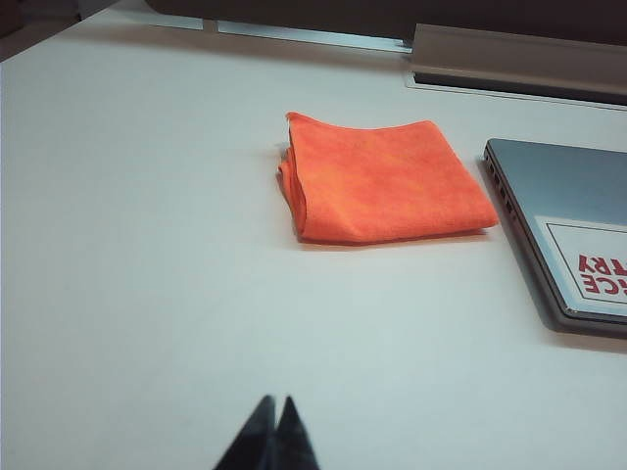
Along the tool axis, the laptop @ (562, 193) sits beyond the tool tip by 28 centimeters.
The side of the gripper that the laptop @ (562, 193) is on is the right.
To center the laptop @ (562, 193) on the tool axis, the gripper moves 21 centimeters to the right and 7 centimeters down.
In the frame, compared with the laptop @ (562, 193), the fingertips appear lower.
